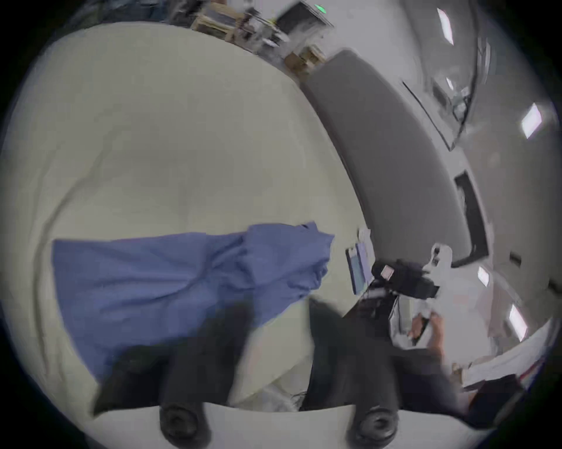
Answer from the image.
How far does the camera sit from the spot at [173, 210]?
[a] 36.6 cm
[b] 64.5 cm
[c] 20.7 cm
[c] 20.7 cm
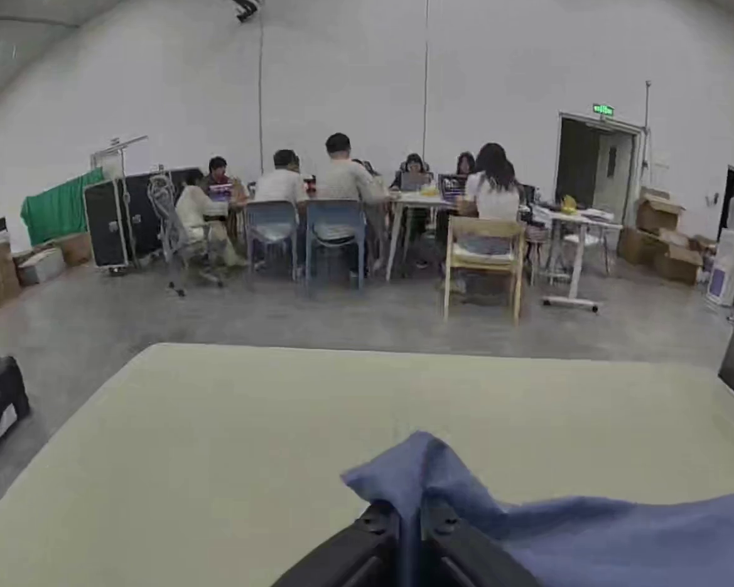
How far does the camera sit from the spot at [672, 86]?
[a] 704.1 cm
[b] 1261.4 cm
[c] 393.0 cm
[c] 393.0 cm
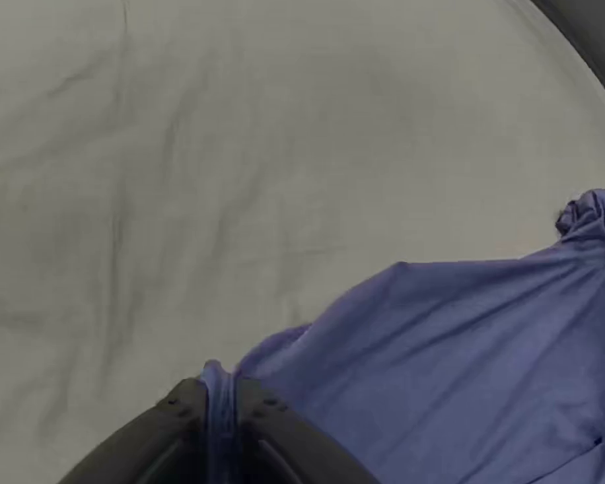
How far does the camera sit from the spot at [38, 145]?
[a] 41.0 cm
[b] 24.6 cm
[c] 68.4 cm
[b] 24.6 cm
